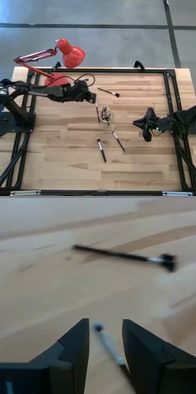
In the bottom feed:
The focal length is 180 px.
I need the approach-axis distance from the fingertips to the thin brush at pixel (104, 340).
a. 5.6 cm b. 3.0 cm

a.

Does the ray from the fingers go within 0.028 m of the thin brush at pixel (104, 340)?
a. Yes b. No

b.

